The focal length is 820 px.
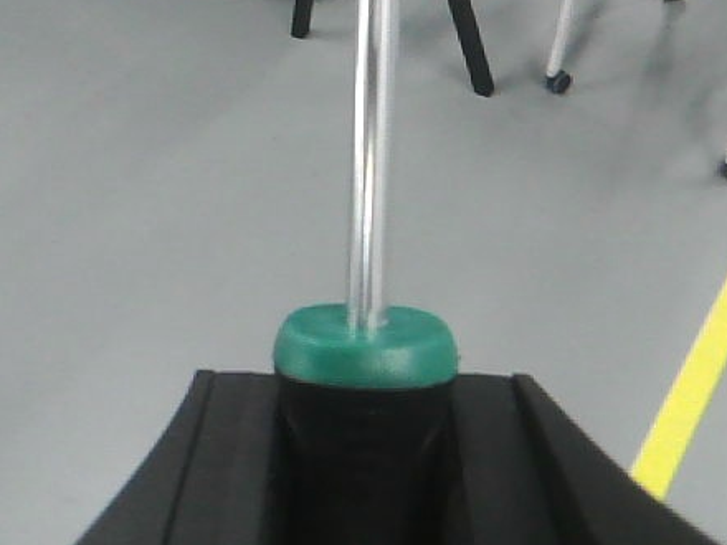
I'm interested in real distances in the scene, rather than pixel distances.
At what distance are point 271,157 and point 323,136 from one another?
0.127 meters

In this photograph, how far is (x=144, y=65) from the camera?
6.795 feet

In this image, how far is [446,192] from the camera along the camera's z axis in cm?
166.6

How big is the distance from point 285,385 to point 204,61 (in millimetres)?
2065

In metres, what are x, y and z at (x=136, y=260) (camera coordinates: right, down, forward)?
(-0.447, -0.025, 1.622)

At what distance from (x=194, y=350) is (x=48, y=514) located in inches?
13.38

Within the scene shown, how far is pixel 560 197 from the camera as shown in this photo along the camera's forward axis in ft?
5.342

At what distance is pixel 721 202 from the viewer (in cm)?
158.7

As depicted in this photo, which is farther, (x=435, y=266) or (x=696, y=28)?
(x=696, y=28)

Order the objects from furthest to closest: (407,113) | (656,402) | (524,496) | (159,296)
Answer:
(407,113)
(159,296)
(656,402)
(524,496)

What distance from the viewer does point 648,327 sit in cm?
141.2

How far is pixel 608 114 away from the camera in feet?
5.838

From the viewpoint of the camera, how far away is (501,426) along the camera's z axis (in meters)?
0.103

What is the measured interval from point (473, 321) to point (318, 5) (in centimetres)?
113.6

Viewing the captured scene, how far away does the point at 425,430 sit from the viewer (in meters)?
0.103

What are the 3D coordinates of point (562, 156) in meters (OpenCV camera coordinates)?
(0.416, -0.244, 1.706)

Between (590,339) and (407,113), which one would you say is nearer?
(590,339)

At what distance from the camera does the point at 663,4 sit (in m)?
2.041

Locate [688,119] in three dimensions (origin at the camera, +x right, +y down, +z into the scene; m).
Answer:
(0.696, -0.329, 1.751)

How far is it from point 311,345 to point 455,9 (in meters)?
1.756

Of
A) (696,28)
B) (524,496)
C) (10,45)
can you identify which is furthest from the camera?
(10,45)

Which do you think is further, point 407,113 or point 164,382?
point 407,113

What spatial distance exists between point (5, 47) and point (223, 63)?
61.8 centimetres
